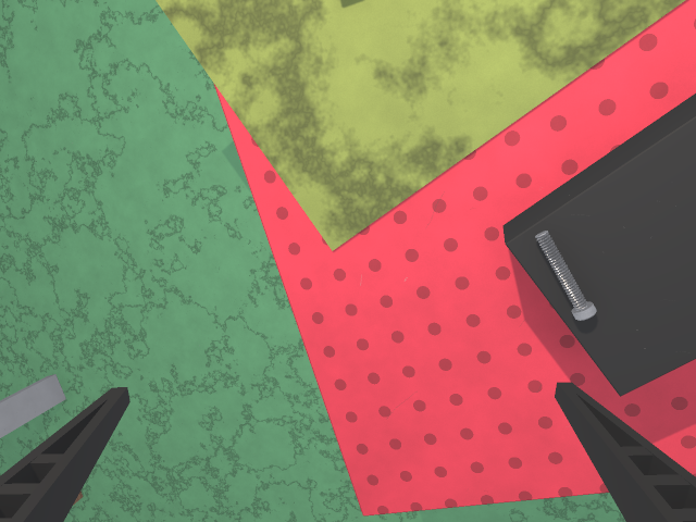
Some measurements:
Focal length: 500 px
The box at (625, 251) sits 22.6 cm from the gripper's fingertips.
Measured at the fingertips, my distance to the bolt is 20.5 cm.
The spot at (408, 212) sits 27.5 cm from the gripper's fingertips.
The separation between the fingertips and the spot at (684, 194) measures 24.1 cm.
